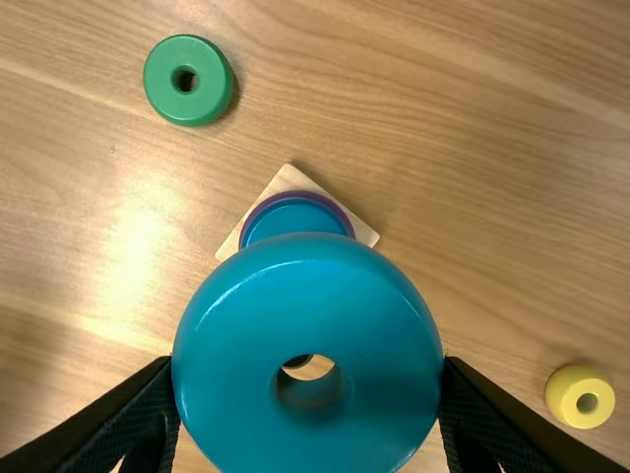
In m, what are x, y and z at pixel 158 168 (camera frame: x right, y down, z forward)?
(-0.108, -0.050, 0.274)

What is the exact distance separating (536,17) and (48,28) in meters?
0.337

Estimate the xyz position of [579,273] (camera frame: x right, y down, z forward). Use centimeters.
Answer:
(21.2, 2.8, 29.6)

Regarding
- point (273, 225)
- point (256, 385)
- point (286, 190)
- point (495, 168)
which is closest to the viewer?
point (256, 385)

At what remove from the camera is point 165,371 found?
84 mm

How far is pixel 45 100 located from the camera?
0.264 meters

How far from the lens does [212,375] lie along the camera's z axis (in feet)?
0.259

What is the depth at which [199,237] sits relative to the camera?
0.283m

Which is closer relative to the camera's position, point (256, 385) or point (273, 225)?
point (256, 385)

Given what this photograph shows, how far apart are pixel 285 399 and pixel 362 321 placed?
28mm

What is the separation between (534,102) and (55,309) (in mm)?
388

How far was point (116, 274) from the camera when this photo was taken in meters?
0.285

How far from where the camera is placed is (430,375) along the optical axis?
83 millimetres

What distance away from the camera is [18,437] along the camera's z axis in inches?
11.89

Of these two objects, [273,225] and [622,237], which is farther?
[622,237]

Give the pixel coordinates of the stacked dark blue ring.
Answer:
[294,218]

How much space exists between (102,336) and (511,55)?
0.367 m

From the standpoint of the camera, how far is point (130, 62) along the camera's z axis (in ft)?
0.859

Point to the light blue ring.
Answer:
(235, 366)
